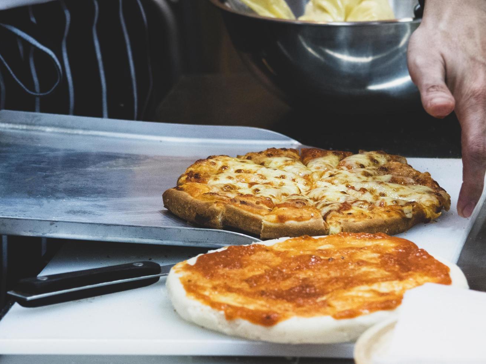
distance from camera to the pizza crust at (290, 325) ... 29.3 in
depth reading for the black handled knife at (86, 283) ... 32.8 in
the white cutting board distance from viewpoint ... 32.6 in
